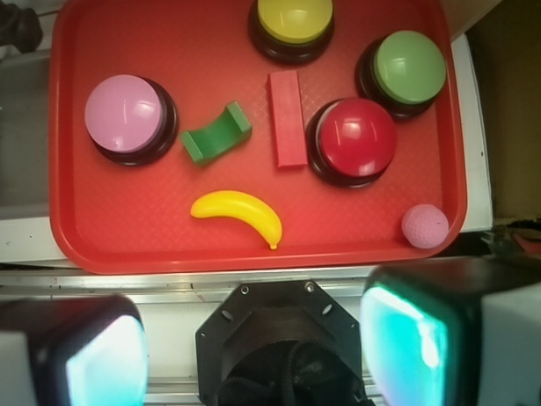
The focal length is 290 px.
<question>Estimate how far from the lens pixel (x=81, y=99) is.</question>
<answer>~27.9 centimetres</answer>
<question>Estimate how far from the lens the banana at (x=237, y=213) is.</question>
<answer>~26.0 centimetres</answer>
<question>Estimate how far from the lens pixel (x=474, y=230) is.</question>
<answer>~30.1 centimetres</answer>
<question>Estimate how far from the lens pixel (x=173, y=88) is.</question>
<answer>~28.6 centimetres</answer>
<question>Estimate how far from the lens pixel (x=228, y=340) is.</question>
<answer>~25.8 centimetres</answer>
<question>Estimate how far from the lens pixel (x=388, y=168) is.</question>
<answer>~29.8 centimetres</answer>
